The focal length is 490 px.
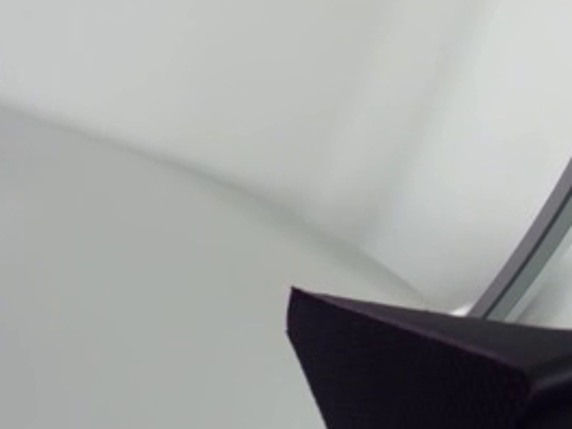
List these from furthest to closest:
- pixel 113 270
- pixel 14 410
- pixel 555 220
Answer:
pixel 555 220 > pixel 113 270 > pixel 14 410

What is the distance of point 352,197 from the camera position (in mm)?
851

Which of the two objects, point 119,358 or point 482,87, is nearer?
point 119,358

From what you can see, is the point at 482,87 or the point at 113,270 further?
the point at 482,87

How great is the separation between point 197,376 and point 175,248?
0.188 metres

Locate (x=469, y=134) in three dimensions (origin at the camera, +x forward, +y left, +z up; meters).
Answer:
(0.823, -0.332, 0.130)

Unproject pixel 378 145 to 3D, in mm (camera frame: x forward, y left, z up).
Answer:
(806, -158, 110)

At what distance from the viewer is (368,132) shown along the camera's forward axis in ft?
2.594

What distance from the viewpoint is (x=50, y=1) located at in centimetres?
60.0

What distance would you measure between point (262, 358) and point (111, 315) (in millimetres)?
158

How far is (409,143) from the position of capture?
0.813 meters

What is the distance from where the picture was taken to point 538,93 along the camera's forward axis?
80.5 centimetres

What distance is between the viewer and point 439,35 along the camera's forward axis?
0.725 m

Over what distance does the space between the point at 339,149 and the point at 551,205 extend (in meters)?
0.357

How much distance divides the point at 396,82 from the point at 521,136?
293mm

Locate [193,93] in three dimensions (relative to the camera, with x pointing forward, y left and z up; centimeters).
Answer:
(71.3, 13.6, 18.2)

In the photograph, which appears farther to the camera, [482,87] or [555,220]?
[482,87]

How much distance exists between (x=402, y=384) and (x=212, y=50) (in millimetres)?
670

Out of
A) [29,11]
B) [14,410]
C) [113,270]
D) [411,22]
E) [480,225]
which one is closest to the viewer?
[14,410]

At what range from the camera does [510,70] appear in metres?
0.773

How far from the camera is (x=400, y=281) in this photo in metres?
0.766

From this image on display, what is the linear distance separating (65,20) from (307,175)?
45.4 cm

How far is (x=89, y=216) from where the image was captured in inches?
21.37
